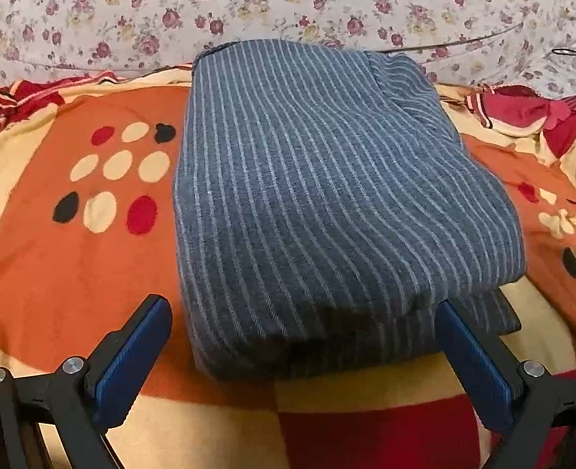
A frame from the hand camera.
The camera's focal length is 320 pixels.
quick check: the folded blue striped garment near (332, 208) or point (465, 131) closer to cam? The folded blue striped garment near (332, 208) sits closer.
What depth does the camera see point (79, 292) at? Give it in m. Roughly 0.173m.
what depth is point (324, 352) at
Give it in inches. I'd say 6.0in.
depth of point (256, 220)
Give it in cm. Roughly 15.9cm from the viewpoint.
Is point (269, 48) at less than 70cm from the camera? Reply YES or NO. YES
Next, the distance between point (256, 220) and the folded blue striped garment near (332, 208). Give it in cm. About 4.0cm, straight-line.
